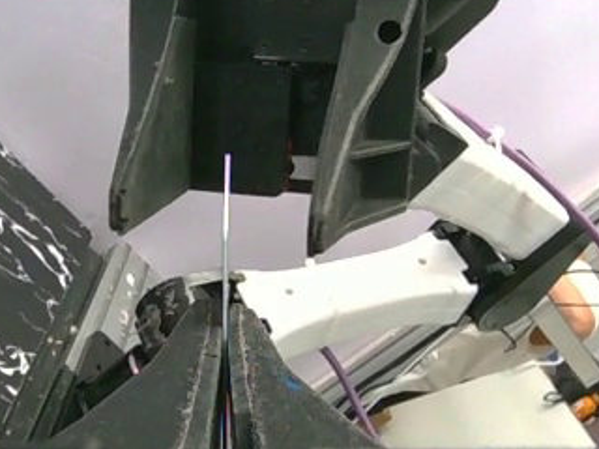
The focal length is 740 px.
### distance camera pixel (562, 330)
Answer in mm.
882 mm

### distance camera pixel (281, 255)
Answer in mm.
823 mm

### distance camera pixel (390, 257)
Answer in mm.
573 mm

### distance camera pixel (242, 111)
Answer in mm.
277 mm

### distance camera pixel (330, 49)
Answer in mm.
268 mm

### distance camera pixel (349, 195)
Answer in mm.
236 mm

